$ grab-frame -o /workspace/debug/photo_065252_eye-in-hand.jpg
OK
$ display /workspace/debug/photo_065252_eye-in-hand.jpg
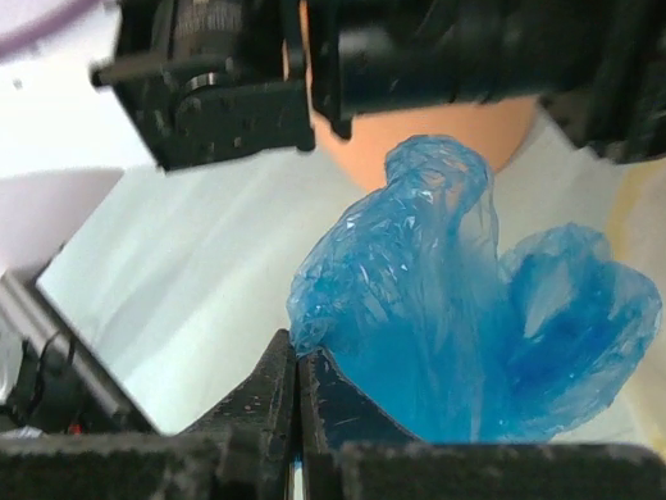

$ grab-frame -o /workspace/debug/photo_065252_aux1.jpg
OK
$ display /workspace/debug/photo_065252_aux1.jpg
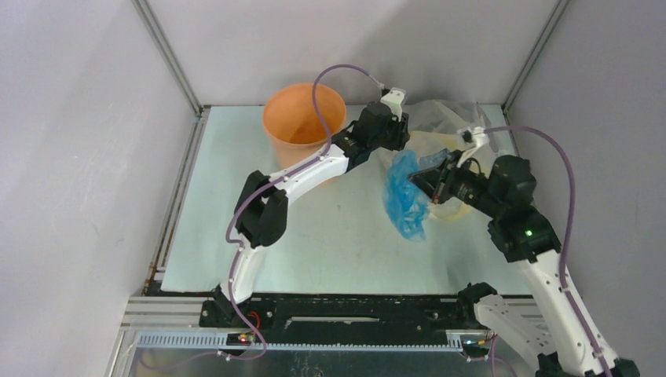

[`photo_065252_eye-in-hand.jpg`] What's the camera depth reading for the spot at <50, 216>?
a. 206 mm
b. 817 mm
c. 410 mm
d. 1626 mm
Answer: b. 817 mm
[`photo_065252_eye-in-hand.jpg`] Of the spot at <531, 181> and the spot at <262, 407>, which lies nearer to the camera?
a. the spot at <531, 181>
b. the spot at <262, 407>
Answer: b. the spot at <262, 407>
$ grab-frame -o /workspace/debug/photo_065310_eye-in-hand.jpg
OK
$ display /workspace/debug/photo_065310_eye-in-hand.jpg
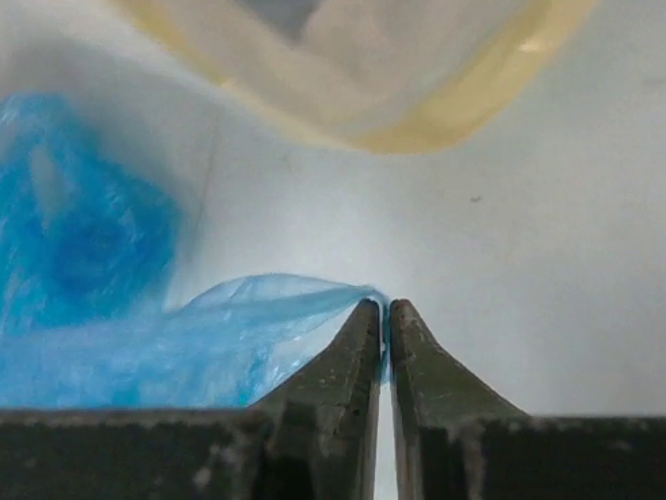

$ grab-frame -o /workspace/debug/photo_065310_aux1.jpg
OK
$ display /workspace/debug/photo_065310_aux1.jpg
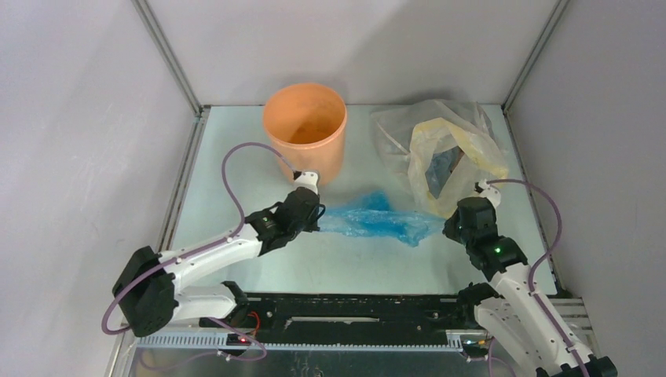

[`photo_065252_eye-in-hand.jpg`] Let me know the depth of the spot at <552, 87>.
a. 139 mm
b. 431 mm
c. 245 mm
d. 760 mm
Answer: c. 245 mm
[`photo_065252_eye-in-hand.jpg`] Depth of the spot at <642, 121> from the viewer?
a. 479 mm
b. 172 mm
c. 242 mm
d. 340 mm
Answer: c. 242 mm
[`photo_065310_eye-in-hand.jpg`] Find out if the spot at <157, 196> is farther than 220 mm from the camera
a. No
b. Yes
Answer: b. Yes
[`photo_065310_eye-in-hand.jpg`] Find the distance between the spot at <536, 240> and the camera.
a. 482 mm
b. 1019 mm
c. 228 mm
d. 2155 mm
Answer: c. 228 mm
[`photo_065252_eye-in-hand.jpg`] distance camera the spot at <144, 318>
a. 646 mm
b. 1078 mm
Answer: a. 646 mm
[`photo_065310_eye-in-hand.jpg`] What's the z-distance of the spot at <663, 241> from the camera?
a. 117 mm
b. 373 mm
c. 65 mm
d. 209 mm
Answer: d. 209 mm
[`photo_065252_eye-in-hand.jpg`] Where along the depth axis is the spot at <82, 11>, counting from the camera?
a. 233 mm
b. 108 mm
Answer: a. 233 mm
